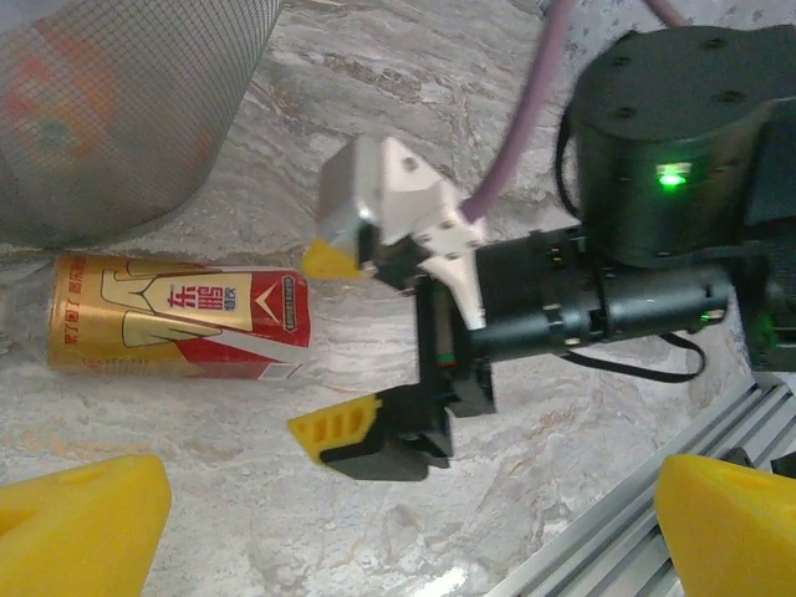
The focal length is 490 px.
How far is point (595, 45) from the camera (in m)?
0.841
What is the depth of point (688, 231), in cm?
16.2
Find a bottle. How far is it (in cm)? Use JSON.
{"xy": [120, 316], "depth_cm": 25.2}
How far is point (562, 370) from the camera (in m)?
0.493
